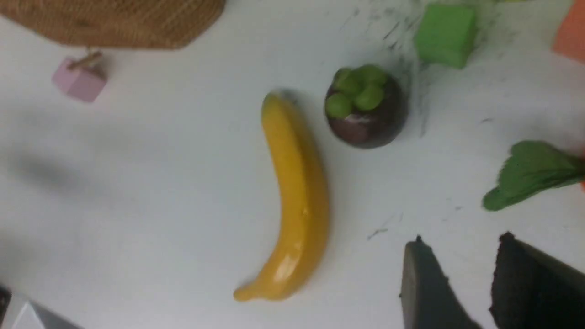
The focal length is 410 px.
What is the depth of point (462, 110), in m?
0.325
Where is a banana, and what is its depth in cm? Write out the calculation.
Pixel: (291, 264)
Edges: (275, 299), (303, 121)
Span in pixels = √((303 − 275)² + (299 − 121)²) = 180 px
True span ≈ 15.0 cm
Depth = focal length × true span ÷ span in pixels = 410 × 15.0 ÷ 180 = 34.2 cm
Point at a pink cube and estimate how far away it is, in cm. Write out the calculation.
Pixel: (80, 82)
Edges: (70, 96), (85, 67)
Span in pixels = √((85 − 70)² + (96 − 67)²) = 33 px
True span ≈ 3.7 cm
Depth = focal length × true span ÷ span in pixels = 410 × 3.7 ÷ 33 = 46.0 cm
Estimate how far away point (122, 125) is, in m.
0.467
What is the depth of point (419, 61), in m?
0.346
